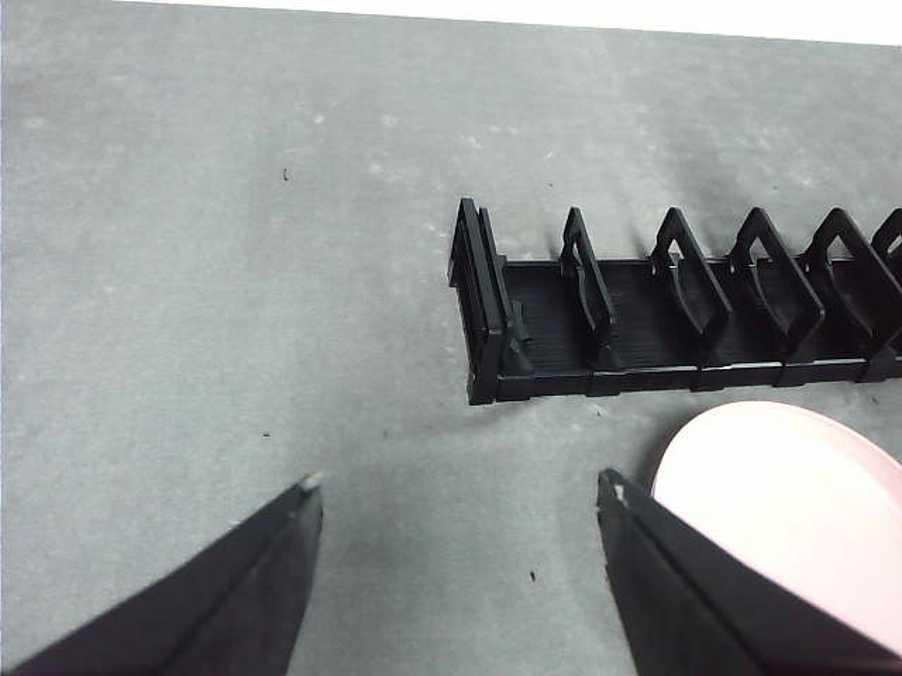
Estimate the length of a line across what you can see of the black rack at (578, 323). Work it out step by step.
Physical span ≈ 12.8 cm
Edges: (675, 209), (675, 387)
Apparent span = 387 - 209 = 178 px
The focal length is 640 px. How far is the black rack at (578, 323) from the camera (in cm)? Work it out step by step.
Depth = focal length × physical span / apparent span = 640 × 12.8 / 178 = 46.0 cm
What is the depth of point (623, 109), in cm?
66.7
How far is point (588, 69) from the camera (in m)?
0.704
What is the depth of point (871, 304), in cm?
48.4
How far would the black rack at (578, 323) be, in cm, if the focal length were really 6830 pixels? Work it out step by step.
Depth = focal length × physical span / apparent span = 6830 × 12.8 / 178 = 491.1 cm
